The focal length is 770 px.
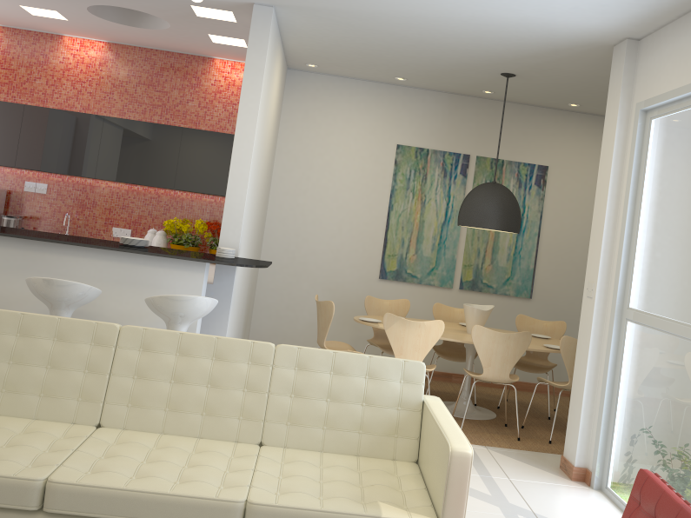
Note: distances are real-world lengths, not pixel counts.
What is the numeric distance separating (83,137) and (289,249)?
243 centimetres

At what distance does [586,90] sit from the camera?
24.2 ft

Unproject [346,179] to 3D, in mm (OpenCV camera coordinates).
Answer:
(11, -881, 8477)

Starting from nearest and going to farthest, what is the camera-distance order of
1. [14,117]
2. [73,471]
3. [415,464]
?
[73,471] → [415,464] → [14,117]

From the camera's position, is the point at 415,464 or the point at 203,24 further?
the point at 203,24

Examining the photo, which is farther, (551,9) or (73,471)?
(551,9)

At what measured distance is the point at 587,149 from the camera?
8548mm

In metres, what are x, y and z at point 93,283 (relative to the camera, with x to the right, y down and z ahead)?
(-1.71, 0.16, 5.36)

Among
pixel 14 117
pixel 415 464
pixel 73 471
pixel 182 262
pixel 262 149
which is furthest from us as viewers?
pixel 14 117

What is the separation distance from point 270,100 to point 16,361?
3.64 metres

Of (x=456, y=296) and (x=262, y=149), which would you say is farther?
(x=456, y=296)

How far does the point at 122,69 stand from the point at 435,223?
3.81 m

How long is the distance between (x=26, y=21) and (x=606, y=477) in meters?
6.91

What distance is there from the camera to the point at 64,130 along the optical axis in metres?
8.01

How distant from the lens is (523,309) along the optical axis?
861 centimetres

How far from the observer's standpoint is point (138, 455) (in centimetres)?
355

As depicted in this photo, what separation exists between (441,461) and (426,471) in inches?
14.4

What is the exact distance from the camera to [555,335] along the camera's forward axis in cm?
779

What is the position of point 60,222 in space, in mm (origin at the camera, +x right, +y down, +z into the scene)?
(-3052, -396, 8407)

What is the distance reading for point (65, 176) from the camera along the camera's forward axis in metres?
8.38

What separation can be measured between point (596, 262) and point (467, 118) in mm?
3404

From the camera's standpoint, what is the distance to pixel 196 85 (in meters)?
8.38

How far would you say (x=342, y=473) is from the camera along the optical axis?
3.64m
